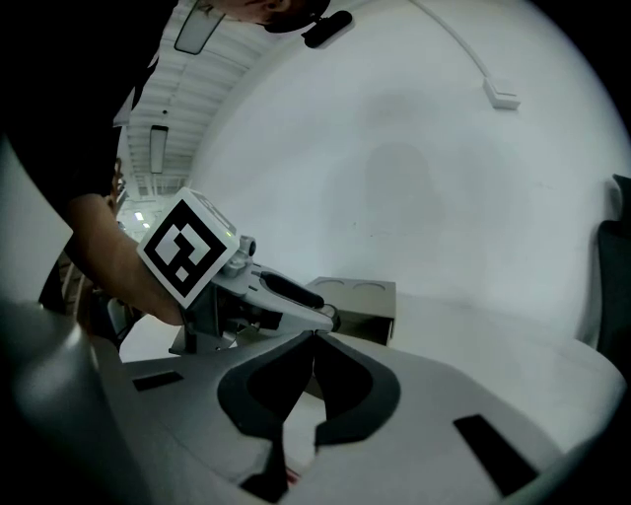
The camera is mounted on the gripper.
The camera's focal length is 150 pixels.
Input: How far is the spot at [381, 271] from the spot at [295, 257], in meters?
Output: 0.365
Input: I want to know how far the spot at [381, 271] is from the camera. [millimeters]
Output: 440
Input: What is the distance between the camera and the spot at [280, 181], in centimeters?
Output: 62.0
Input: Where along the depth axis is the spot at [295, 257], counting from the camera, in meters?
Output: 0.653
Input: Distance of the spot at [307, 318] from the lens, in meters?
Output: 0.145
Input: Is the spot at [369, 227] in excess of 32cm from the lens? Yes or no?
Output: Yes
